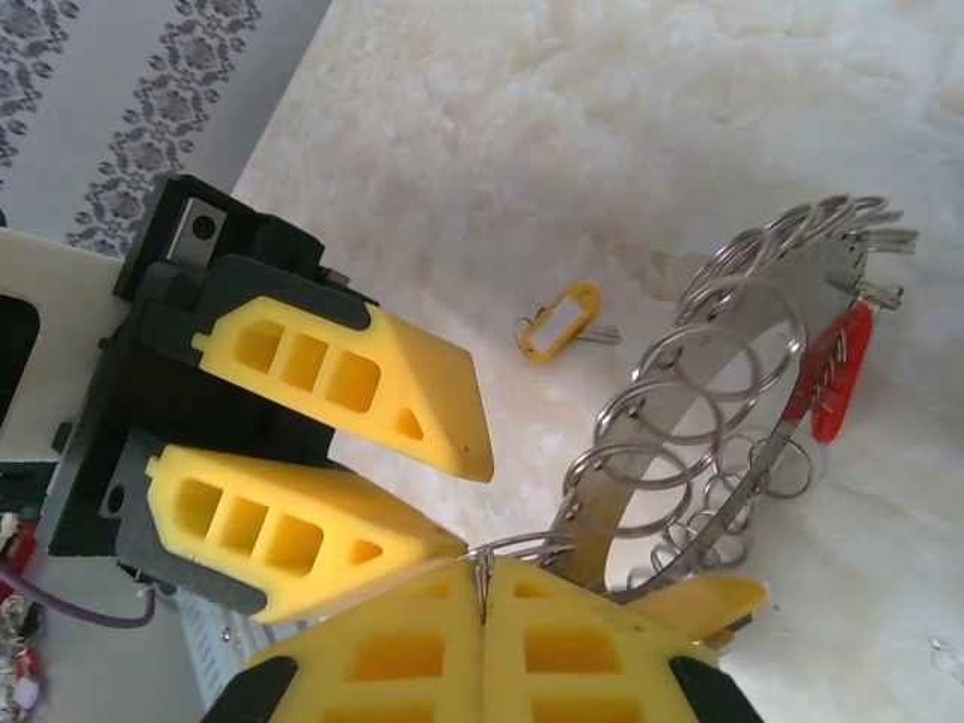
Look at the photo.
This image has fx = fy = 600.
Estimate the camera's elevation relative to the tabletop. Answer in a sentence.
The camera is at 9.2 in.
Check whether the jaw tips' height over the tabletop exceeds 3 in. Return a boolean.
true
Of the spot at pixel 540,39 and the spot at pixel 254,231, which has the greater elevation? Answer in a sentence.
It's the spot at pixel 254,231.
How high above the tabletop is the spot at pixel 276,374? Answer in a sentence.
It's 6.9 in up.
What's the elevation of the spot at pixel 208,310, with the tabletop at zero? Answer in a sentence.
It's 7.2 in up.
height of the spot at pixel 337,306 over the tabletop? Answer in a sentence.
It's 6.7 in up.
